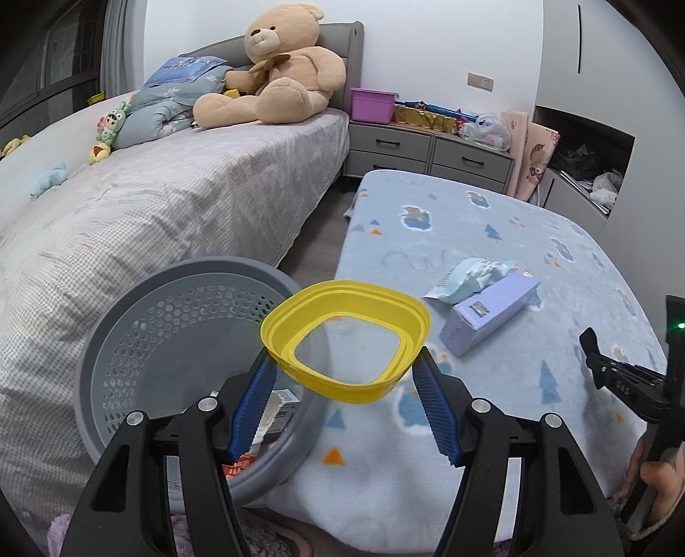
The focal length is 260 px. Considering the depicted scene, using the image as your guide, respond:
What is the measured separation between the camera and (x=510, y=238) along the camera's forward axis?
408 mm

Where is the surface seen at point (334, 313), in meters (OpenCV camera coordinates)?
(-0.005, 0.012, 0.145)

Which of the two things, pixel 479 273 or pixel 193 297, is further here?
pixel 193 297

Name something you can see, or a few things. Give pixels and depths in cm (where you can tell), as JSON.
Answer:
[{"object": "pink bin", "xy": [371, 105], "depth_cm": 110.4}, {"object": "crumpled pale blue wrapper", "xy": [471, 274], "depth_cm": 25.1}, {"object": "big teddy bear", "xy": [274, 69]}, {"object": "grey perforated basket", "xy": [129, 343], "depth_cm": 23.4}, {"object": "purple carton", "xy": [492, 317], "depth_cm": 21.0}, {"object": "bed", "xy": [171, 206], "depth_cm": 35.1}]

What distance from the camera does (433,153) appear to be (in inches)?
47.52

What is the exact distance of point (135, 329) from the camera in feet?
0.796

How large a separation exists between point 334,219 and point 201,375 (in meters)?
1.041

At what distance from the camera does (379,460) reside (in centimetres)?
16.3

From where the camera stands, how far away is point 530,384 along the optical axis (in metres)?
0.205

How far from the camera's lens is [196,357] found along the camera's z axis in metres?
0.335

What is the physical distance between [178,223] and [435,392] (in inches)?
17.57

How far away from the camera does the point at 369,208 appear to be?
430 mm

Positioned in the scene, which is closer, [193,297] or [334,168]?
[193,297]

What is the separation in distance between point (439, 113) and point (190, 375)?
1.672 meters

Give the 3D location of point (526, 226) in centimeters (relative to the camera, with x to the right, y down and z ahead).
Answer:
(39.5, -14.4, 45.8)

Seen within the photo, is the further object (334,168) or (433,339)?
(334,168)

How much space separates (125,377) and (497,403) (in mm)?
399

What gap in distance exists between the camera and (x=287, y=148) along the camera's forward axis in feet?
2.249
